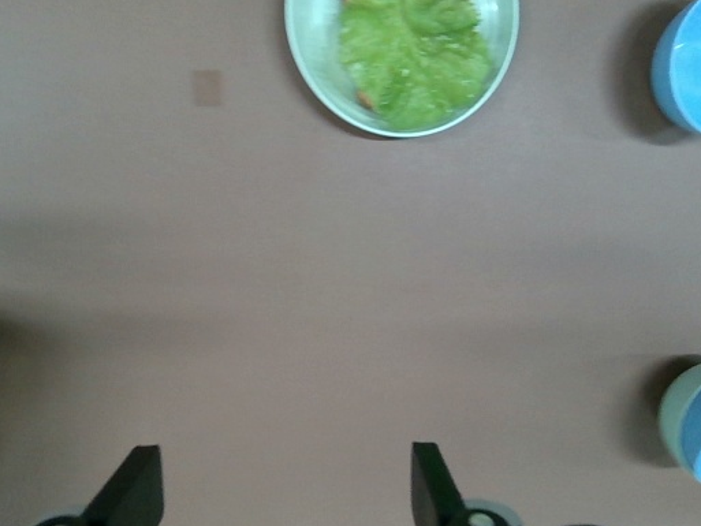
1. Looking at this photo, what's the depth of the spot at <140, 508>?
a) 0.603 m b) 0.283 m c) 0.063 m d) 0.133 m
d
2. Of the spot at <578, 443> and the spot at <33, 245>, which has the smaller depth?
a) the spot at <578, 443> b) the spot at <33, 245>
b
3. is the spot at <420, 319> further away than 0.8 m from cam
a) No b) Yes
a
